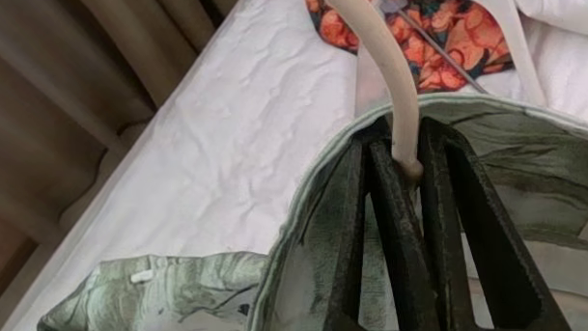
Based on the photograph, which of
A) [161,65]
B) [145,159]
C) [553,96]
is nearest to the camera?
[553,96]

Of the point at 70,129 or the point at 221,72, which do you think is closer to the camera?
the point at 221,72

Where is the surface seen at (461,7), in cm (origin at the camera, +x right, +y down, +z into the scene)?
(26.5, -25.2, 96.2)

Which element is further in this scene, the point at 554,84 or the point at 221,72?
the point at 221,72

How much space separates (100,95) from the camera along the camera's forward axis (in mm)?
1973

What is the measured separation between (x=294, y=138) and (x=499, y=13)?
37.0 centimetres

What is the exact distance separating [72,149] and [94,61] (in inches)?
11.31

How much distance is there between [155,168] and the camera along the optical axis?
42.11 inches

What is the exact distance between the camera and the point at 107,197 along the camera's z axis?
3.520ft

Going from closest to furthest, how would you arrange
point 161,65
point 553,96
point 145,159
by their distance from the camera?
point 553,96 < point 145,159 < point 161,65

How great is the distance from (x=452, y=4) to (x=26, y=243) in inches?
62.23

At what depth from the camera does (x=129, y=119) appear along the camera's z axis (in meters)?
2.036

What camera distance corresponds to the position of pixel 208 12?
1.967m

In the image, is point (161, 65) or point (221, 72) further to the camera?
point (161, 65)

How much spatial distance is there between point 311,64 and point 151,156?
314mm

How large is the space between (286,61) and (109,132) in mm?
1068

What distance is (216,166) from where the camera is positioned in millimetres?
1027

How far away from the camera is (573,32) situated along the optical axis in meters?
0.916

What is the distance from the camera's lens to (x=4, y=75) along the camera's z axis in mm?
1766

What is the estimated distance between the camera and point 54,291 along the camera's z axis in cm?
102.2

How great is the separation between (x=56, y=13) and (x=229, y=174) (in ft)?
3.412

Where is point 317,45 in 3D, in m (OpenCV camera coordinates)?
(0.042, -0.210, 1.091)

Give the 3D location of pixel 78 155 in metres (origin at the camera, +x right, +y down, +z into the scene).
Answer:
(-0.662, -0.031, 2.018)
